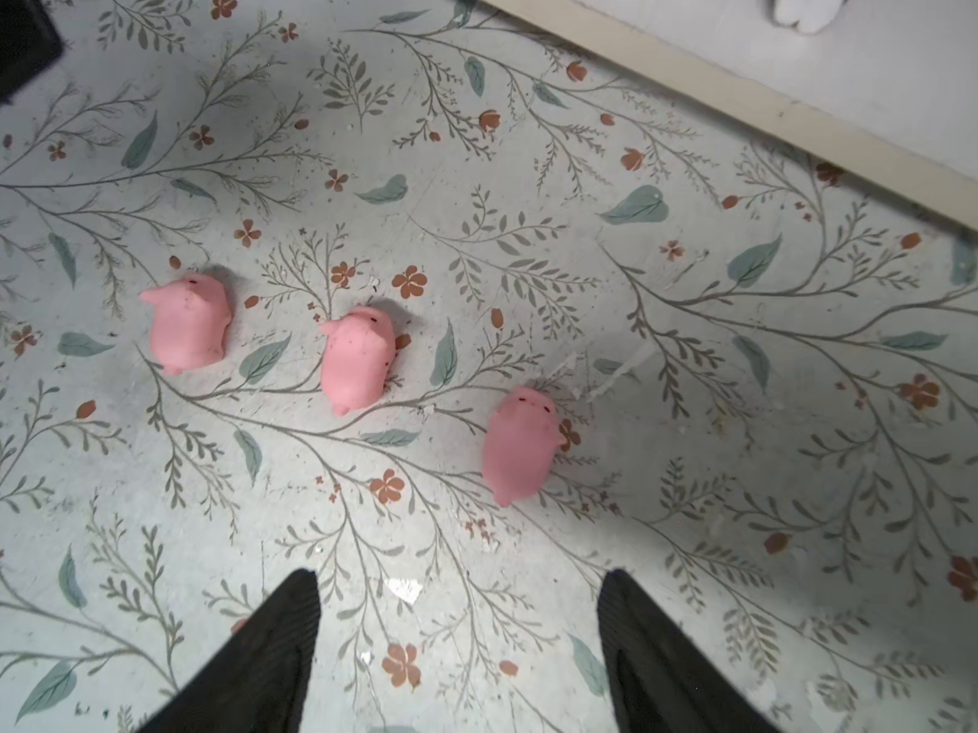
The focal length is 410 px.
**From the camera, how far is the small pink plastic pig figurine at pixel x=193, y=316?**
About 19.2 cm

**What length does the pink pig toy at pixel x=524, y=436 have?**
About 4.6 cm

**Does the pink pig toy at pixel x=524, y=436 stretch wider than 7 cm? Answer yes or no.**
No

